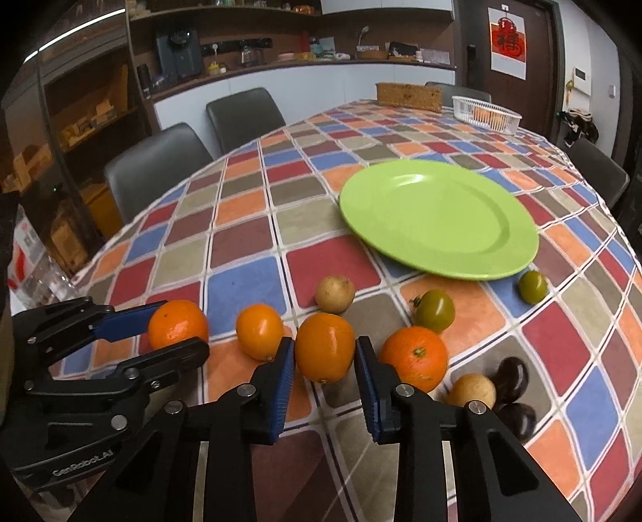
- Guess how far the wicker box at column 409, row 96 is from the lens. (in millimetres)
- 697 millimetres.
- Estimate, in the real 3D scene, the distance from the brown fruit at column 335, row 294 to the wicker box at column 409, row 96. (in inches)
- 36 inches.
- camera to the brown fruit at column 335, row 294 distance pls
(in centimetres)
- 16 centimetres.
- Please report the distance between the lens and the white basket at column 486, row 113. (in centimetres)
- 50 centimetres.
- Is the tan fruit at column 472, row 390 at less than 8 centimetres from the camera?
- No.
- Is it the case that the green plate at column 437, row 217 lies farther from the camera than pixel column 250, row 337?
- Yes.
